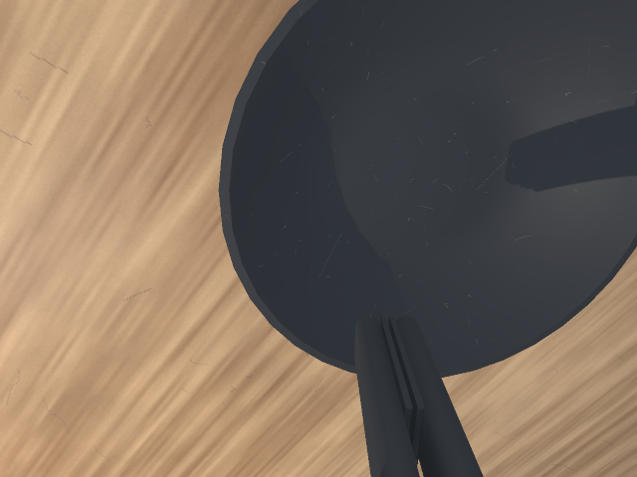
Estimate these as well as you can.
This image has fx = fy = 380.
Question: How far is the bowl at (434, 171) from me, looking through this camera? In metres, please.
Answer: 0.154 m

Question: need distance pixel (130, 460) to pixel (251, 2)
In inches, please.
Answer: 8.9 in

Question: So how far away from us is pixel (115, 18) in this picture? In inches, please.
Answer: 4.9 in

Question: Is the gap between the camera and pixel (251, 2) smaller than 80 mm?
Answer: no

